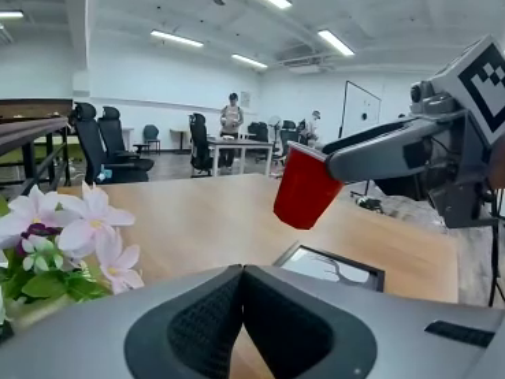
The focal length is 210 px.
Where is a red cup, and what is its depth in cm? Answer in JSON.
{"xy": [308, 186], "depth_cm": 18.5}
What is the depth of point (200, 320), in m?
0.068
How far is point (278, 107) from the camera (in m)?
6.234
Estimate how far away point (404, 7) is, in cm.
261.1
